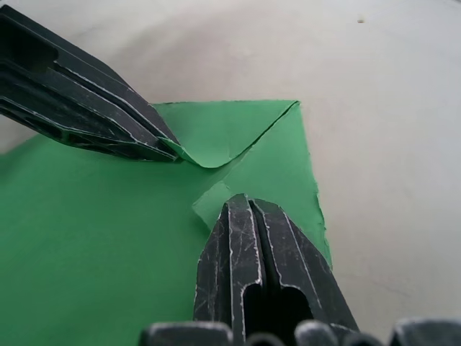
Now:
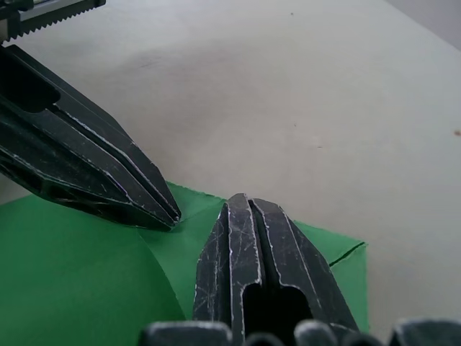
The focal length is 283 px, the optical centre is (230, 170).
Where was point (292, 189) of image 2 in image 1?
[249, 91]
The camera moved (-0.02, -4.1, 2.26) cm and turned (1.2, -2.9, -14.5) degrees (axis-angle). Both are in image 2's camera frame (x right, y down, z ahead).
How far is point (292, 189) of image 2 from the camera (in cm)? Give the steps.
In image 1: (249, 91)
Lens distortion: small
Without the rotation = (249, 91) rotated by (-1.2, 2.9, 14.5) degrees = (282, 106)
Parallax in y = 106 - 189 = -83 px
Pixels from centre = 106 - 170 = -64 px
Depth = (focal length * move down - pixels from centre * move ahead) / parallax = (283 * (-4.1) - (-64) * 2.26) / (-83) = (-1160.3 - (-144.64)) / (-83) = -1015.66 / (-83) = 12.2 cm
